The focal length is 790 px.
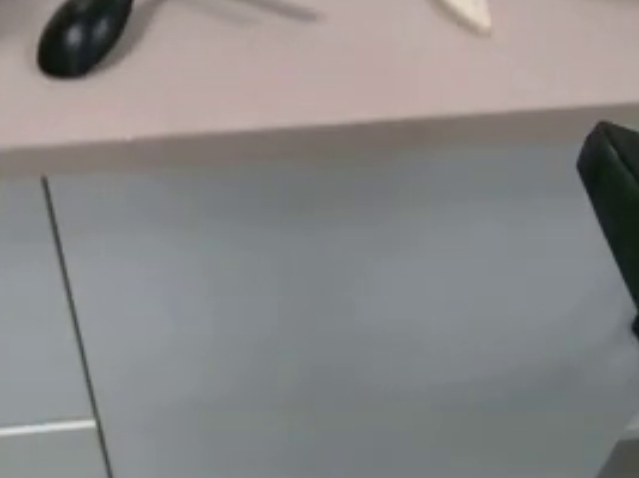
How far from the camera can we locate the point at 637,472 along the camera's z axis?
939 mm

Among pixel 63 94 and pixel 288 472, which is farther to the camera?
pixel 288 472

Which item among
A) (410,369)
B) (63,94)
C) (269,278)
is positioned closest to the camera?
(63,94)

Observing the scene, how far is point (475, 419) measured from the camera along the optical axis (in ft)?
1.878

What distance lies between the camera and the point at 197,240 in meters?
0.391

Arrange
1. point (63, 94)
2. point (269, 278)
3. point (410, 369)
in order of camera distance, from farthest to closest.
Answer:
point (410, 369) → point (269, 278) → point (63, 94)

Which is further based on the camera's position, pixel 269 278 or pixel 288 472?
pixel 288 472

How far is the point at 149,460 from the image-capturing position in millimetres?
534

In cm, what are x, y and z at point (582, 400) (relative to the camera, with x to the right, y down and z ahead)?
(18.1, 11.2, 58.0)

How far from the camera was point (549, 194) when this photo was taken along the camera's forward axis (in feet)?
1.370

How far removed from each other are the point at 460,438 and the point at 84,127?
38.0 centimetres

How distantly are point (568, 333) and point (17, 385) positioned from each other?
1.114ft

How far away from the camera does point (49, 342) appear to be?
42.9 centimetres

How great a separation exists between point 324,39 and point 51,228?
164mm

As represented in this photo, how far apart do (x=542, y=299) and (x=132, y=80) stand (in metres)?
0.274

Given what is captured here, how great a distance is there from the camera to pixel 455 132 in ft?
1.162

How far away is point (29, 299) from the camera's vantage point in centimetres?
40.2

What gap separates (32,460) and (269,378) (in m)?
0.171

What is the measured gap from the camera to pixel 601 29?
1.354ft

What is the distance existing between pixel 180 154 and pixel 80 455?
0.277 metres

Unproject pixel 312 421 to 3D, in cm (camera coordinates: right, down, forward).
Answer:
(-0.8, 12.2, 53.7)

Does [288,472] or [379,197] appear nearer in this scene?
[379,197]

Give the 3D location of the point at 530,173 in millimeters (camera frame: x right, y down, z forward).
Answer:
(102, -33, 402)
